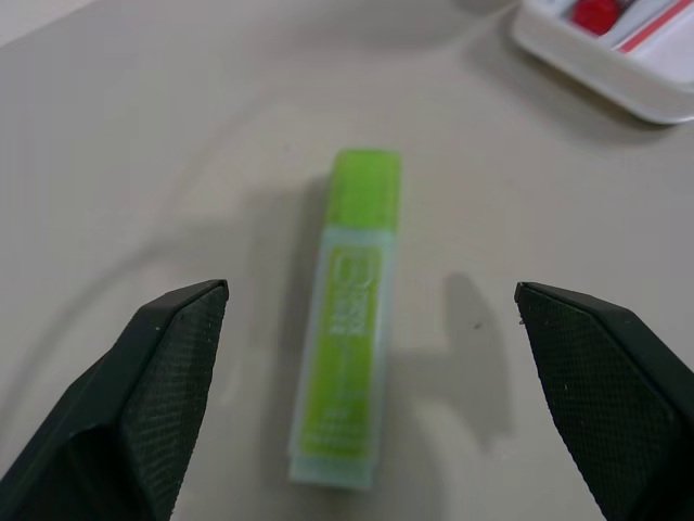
Operator: Figure out the length of the chunky translucent light-green highlighter.
Robot: about 10 cm
Operator: Please work out how wide the chunky translucent light-green highlighter is.
Robot: about 2 cm
Operator: How far off is the chunky translucent light-green highlighter from whoever took this picture?
Robot: about 11 cm
